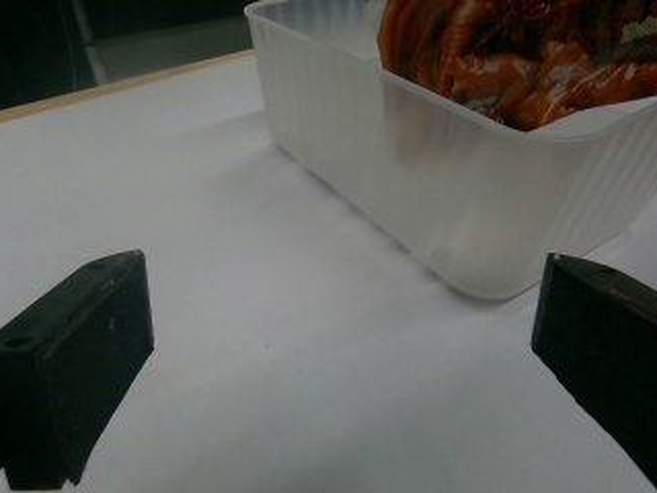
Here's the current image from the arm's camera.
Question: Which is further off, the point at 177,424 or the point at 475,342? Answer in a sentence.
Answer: The farther one is the point at 475,342.

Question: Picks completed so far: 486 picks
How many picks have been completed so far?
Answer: 486 picks

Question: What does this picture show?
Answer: A translucent plastic bin holding a glossy red-brown package sits on a white table, with two dark gripper fingers in the foreground.

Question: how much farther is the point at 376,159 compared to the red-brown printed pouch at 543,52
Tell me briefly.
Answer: About 0.053 meters.

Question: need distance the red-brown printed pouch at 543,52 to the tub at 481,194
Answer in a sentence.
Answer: It comes to 0.059 meters.

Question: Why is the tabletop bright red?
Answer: It isn't red; it's white.

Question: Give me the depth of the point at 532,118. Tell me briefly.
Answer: Estimated at 0.189 meters.

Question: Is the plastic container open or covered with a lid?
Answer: Open, with no lid on.

